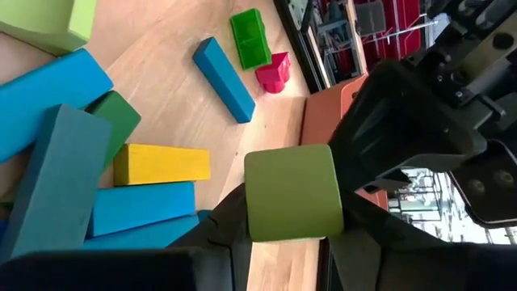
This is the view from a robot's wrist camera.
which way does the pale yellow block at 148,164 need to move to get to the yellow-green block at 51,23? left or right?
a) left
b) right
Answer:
a
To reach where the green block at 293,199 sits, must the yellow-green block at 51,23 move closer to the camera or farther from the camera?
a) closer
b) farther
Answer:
a
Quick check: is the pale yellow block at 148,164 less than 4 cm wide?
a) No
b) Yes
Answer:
b
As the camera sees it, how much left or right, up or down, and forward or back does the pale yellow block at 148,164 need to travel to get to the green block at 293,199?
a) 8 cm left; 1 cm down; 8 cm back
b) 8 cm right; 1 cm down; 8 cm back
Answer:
b
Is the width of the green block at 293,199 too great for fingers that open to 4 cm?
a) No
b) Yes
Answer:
a
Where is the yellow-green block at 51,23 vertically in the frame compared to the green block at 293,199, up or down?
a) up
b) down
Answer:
a
